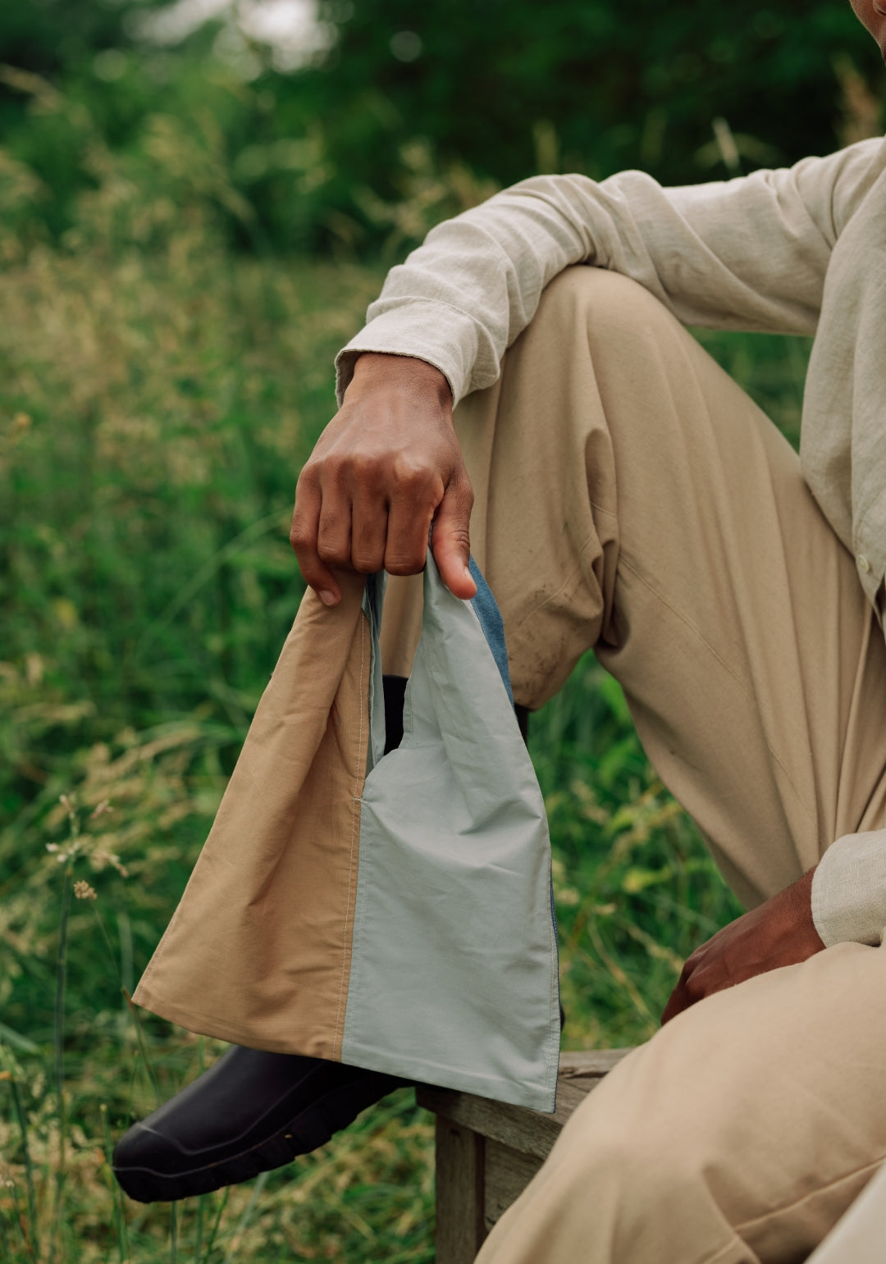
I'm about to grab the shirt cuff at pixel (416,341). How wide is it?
0.09 m

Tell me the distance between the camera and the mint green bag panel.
1.15 m

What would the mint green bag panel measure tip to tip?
0.33 m

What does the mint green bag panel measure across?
0.12 m

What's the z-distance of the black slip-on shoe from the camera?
1.24 m

